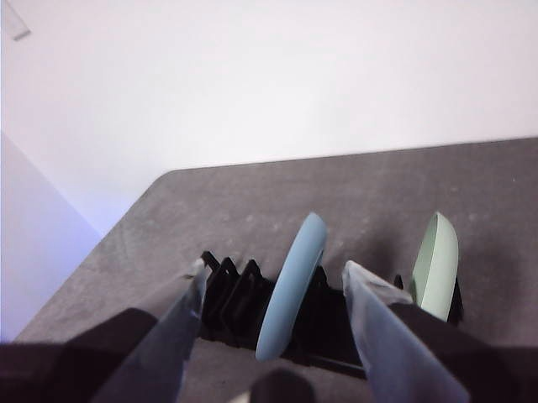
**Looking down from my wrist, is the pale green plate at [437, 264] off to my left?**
Nope

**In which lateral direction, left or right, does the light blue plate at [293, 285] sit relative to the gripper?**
right

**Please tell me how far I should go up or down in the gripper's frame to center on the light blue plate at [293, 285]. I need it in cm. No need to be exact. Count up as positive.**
-16

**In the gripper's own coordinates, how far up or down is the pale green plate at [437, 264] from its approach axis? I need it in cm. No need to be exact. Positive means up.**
-10

